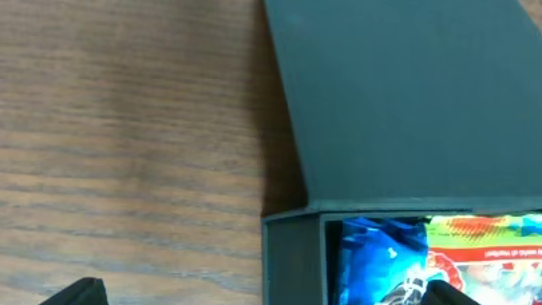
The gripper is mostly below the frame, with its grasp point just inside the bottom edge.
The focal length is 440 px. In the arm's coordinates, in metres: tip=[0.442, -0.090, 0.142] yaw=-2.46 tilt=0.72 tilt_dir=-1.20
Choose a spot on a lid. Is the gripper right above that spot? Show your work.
Lid: at (448, 117)
Spot straight below the gripper: (186, 269)
Error right in the picture ≈ 0.123 m
Error up in the picture ≈ 0.078 m
Picture right, in the arm's axes = (cos(yaw), sin(yaw)) = (cos(-2.46), sin(-2.46)) = (-0.777, -0.630)
Picture up, in the arm's axes = (-sin(yaw), cos(yaw)) = (0.630, -0.777)
Move = error right × picture right + error up × picture up = 0.123 × (-0.777, -0.630) + 0.078 × (0.630, -0.777) = (-0.046, -0.138) m
Target = tip + move = (0.442, -0.090) + (-0.046, -0.138) = (0.396, -0.228) m
Length of the move = √((-0.046)² + (-0.138)²) = 0.145 m
Lined up (within 0.02 m)? 0.145 ≥ 0.02, so no
